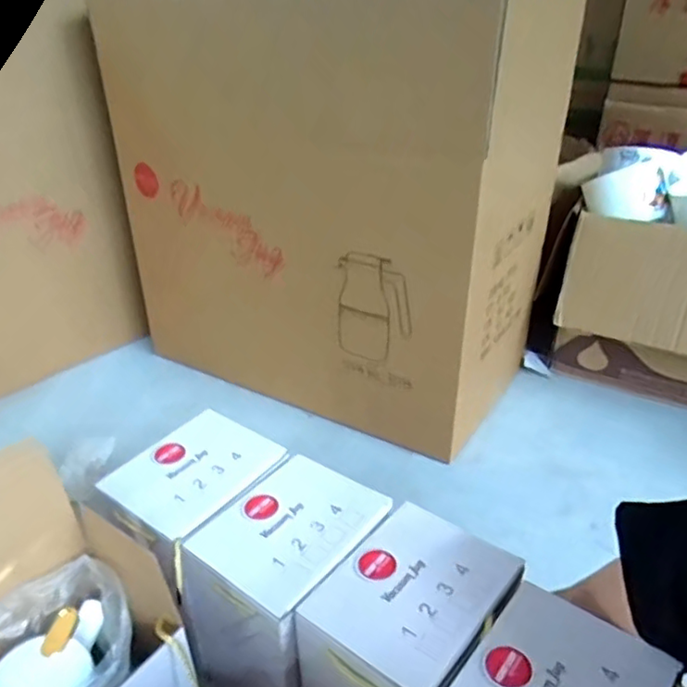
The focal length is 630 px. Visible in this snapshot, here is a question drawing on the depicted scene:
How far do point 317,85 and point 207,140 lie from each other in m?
0.32

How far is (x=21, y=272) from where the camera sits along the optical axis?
1320mm

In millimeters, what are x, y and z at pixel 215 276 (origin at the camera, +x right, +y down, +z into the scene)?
(-255, -132, 1263)

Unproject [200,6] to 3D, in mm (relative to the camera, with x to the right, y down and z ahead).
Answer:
(-309, -723, 1405)

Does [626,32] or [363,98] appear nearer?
[363,98]

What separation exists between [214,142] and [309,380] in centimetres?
62.0

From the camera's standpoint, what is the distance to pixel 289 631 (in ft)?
1.96

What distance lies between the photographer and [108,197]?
1.36 metres

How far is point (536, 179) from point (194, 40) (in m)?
0.81

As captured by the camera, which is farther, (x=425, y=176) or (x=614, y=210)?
(x=614, y=210)

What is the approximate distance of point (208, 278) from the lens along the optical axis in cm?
127.8

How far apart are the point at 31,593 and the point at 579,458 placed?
3.038ft

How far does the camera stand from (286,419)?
50.87 inches

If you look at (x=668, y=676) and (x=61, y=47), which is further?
(x=61, y=47)

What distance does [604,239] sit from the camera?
1.22m

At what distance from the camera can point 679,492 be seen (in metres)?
1.11

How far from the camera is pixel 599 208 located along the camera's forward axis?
4.290 feet

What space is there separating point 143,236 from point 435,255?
607 millimetres

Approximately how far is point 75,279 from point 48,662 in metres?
1.01

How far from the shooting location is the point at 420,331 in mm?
1097

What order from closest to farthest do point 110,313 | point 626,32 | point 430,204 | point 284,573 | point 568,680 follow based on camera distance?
1. point 568,680
2. point 284,573
3. point 430,204
4. point 110,313
5. point 626,32

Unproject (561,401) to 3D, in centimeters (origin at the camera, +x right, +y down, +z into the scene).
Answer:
(44.1, 11.9, 130.0)

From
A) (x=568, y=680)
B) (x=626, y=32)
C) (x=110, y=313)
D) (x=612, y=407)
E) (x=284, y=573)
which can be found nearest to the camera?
(x=568, y=680)
